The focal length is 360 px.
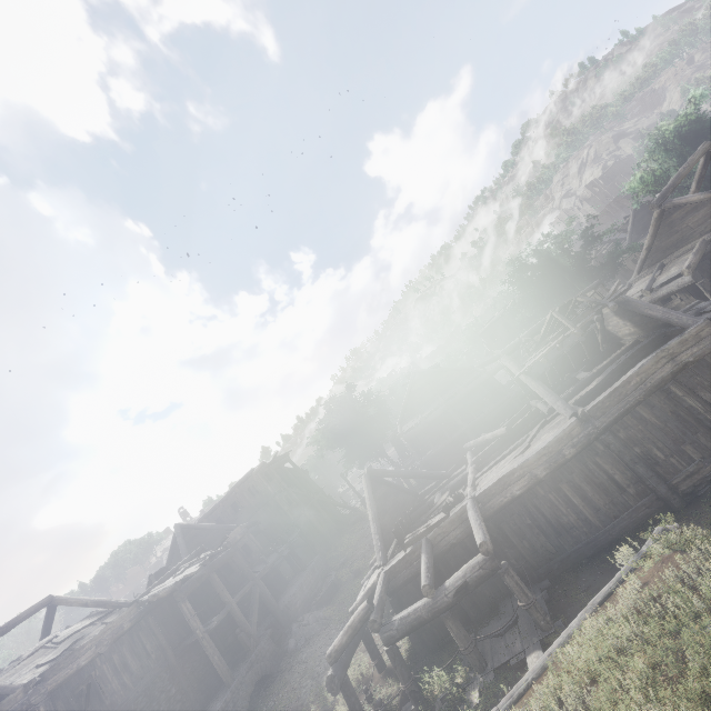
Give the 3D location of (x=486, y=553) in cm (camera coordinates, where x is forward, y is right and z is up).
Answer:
(1023, 376, -571)

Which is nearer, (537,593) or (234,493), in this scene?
(537,593)

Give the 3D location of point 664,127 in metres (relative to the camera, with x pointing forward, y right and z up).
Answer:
(31.78, 27.66, 20.41)

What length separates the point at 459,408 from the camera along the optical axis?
4481 cm

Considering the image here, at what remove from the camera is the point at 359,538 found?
30109 millimetres

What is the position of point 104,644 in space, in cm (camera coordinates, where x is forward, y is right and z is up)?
(1580, -1113, -1286)

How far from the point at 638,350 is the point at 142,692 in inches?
982

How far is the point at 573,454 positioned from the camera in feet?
38.2

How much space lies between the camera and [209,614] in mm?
20375

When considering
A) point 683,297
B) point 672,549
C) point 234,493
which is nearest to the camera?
point 672,549

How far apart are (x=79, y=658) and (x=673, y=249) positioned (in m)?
33.9

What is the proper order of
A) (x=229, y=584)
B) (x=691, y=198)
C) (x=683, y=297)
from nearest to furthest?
(x=691, y=198)
(x=683, y=297)
(x=229, y=584)

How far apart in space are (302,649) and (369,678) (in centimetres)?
649

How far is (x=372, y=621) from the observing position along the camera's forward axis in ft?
37.0

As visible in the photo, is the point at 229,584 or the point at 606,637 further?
the point at 229,584

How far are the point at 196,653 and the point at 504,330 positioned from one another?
35.4 m

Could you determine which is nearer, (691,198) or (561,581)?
(561,581)

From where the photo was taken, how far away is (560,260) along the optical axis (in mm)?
28953

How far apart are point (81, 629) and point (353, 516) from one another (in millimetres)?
25154

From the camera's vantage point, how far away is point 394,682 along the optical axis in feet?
41.1

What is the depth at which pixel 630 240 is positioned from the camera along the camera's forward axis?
4047 cm

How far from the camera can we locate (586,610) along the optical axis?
5711mm

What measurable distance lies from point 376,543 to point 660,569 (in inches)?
446
